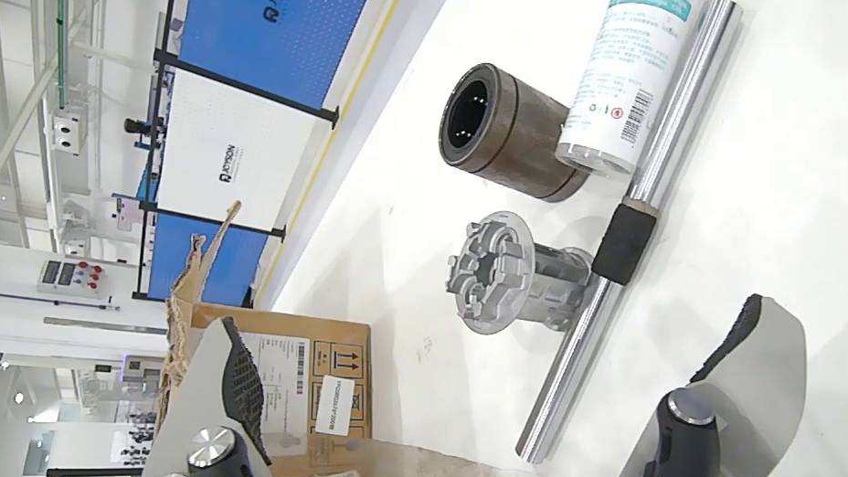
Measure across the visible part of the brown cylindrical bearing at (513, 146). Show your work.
Real span ≈ 4.8 cm
Endpoints: (499, 183), (536, 90)
Apparent span = sqrt((536 - 499)^2 + (183 - 90)^2) = 100 px
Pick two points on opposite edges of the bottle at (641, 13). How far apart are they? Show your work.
Real span ≈ 3.8 cm
Endpoints: (609, 2), (691, 32)
Apparent span = sqrt((691 - 609)^2 + (32 - 2)^2) = 87 px
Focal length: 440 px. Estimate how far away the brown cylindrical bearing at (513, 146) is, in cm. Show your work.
Depth = focal length * real span / apparent span = 440 * 4.8 / 100 = 21.1 cm
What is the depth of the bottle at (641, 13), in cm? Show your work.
Depth = focal length * real span / apparent span = 440 * 3.8 / 87 = 19.2 cm
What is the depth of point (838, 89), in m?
0.150
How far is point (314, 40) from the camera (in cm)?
275.3
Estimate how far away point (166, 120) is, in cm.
297.5
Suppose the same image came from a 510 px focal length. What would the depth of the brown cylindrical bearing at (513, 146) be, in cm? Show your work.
Depth = focal length * real span / apparent span = 510 * 4.8 / 100 = 24.5 cm
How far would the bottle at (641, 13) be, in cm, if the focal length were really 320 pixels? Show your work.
Depth = focal length * real span / apparent span = 320 * 3.8 / 87 = 14.0 cm
